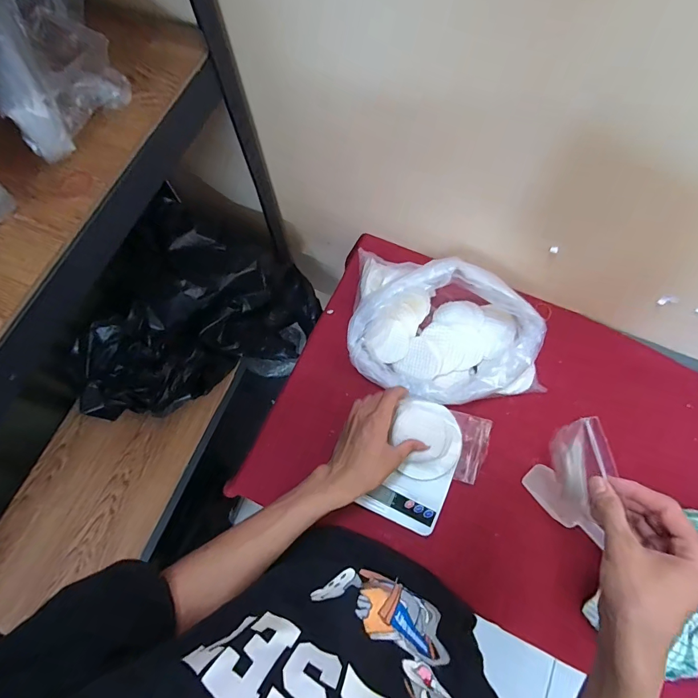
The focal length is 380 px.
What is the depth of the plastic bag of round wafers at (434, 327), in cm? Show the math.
Edge pixels: (347, 328), (547, 328)
Physical size ≈ 31.0 cm
Apparent size = 547 − 347 = 200 px
Depth = focal length × physical size / apparent size = 380 × 31.0 / 200 = 58.9 cm
